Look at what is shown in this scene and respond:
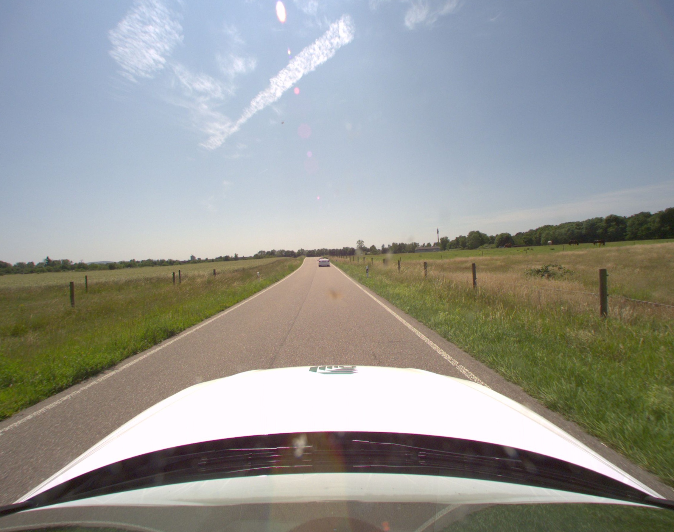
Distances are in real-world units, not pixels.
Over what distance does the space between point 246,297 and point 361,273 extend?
1036cm

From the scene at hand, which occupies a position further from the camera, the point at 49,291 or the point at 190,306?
the point at 49,291

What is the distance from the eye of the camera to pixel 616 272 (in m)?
15.9

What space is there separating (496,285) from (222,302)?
10.3 m

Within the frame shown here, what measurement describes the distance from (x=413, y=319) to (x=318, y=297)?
496 cm

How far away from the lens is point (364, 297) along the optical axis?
11.2 metres

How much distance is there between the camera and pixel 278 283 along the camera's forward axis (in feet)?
66.9

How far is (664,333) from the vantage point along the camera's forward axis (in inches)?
184

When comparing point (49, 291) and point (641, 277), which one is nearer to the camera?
point (641, 277)

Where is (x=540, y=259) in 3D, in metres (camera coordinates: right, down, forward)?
(20.06, -0.62, 29.21)

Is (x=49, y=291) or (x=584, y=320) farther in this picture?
(x=49, y=291)

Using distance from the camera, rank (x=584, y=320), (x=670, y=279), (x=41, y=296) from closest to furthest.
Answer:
1. (x=584, y=320)
2. (x=670, y=279)
3. (x=41, y=296)

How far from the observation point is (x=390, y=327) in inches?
250

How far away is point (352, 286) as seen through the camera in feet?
51.2

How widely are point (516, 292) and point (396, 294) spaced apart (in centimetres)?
380

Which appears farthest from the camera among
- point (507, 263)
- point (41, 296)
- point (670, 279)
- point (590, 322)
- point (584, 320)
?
point (507, 263)

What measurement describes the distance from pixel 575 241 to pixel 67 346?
97.4 m

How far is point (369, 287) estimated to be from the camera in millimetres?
14805

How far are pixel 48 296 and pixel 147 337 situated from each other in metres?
24.1

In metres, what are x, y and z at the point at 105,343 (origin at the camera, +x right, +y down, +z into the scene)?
(-4.51, 1.49, 5.54)

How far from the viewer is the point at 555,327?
573 centimetres

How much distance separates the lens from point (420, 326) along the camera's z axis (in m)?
6.49

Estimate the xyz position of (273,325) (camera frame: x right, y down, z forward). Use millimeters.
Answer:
(-1522, 1413, 6923)
